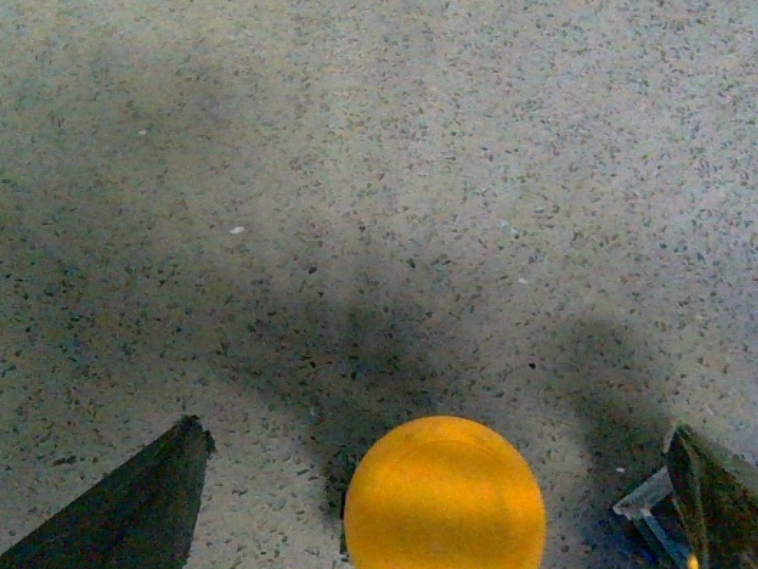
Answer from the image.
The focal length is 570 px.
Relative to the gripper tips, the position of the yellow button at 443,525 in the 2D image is lower.
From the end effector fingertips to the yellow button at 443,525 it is 17 millimetres.
